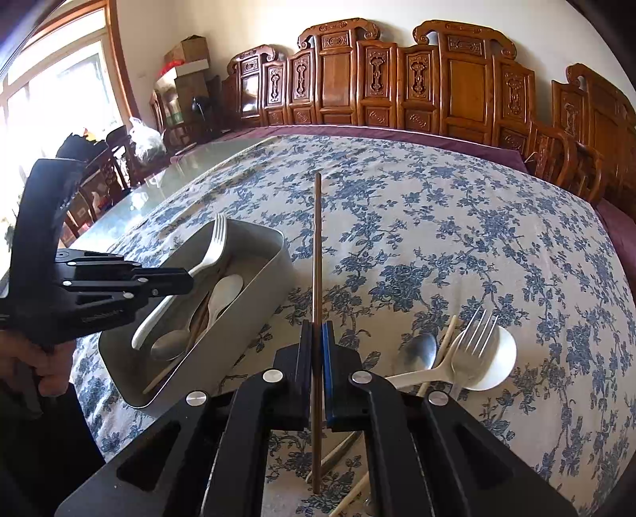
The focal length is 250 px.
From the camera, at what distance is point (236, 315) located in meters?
0.18

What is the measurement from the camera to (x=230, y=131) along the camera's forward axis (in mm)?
1592

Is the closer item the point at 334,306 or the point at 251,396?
the point at 251,396

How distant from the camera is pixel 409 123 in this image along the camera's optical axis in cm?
100.3

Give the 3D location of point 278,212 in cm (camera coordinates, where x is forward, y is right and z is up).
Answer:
(36.6, -5.9, 8.6)

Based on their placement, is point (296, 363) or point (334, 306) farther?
point (334, 306)

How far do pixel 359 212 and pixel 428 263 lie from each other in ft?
0.41

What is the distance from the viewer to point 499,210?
302 mm

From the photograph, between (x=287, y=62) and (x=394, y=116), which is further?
(x=287, y=62)

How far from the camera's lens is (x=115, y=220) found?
52.7cm

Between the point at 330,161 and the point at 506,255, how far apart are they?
0.39 m

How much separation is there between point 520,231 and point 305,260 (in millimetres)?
315

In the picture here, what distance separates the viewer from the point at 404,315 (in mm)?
211

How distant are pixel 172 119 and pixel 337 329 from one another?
6.998 ft

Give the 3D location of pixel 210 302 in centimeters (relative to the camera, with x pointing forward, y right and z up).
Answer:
(22.8, -10.6, -3.4)

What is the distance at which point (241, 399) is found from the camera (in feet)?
0.22

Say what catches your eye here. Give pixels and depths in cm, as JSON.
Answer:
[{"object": "white spoon", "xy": [489, 366], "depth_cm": 14.7}, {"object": "metal spoon", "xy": [417, 354], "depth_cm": 17.8}, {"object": "grey metal tray", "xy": [262, 286], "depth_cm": 20.5}, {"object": "metal fork", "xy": [477, 342], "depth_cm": 16.0}, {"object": "table", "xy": [456, 207], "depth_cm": 31.9}]

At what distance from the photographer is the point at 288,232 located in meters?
0.33
